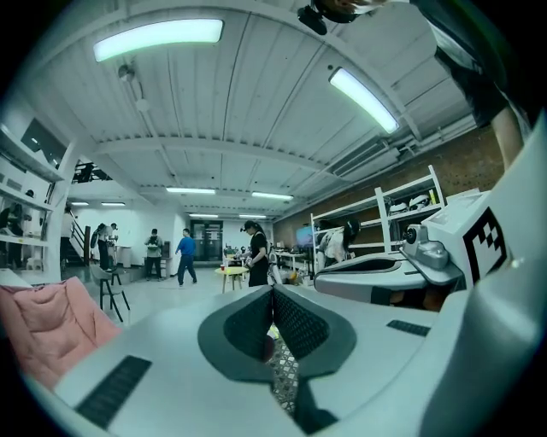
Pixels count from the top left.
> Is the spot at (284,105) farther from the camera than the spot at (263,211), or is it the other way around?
the spot at (263,211)
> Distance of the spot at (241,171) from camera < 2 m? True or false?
false
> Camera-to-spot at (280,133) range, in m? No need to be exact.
2.0 m
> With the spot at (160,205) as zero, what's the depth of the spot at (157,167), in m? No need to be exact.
-1.7 m
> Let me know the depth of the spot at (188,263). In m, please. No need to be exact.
3.2 m
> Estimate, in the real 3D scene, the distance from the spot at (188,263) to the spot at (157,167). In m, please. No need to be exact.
2.6 m
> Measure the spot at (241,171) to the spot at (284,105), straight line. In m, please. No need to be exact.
1.9 m
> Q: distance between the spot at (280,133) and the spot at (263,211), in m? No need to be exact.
3.7 m
